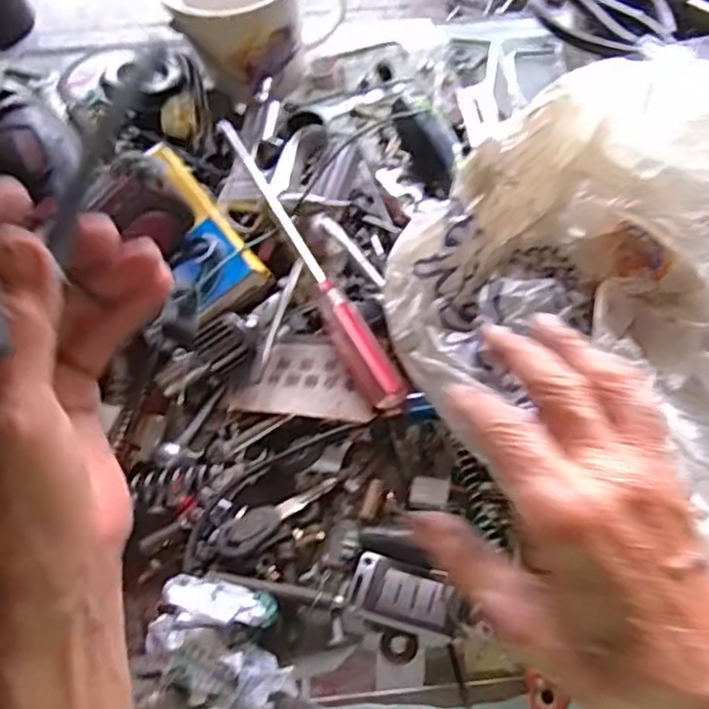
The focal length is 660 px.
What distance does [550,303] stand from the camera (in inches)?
13.51

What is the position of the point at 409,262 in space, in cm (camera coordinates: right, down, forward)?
(3.3, -5.2, 37.4)

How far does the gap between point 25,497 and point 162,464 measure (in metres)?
0.146

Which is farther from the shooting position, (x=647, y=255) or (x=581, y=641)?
(x=647, y=255)

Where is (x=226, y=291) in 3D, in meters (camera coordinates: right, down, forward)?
(-0.071, -0.036, 0.392)

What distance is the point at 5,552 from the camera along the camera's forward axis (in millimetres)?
229

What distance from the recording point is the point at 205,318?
1.277 feet

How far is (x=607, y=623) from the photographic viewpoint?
0.189 metres

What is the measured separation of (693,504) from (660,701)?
11.0 cm

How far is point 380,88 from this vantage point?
21.11 inches

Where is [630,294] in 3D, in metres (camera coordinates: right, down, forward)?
(0.155, -0.033, 0.351)

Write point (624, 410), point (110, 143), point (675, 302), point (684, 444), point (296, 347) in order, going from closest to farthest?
point (624, 410) → point (684, 444) → point (675, 302) → point (296, 347) → point (110, 143)

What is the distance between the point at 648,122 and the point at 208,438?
0.292 m

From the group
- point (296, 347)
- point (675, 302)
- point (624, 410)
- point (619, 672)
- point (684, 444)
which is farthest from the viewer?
point (296, 347)

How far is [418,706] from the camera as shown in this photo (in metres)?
0.312

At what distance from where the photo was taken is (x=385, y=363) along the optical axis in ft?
1.218

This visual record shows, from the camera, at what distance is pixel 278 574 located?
1.136ft

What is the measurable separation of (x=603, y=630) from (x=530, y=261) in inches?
9.04

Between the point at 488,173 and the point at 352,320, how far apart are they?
11.6 cm

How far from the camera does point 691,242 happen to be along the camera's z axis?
331 mm

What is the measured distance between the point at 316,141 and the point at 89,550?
1.040 ft

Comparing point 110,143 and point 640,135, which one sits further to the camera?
point 110,143

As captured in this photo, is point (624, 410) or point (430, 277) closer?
point (624, 410)
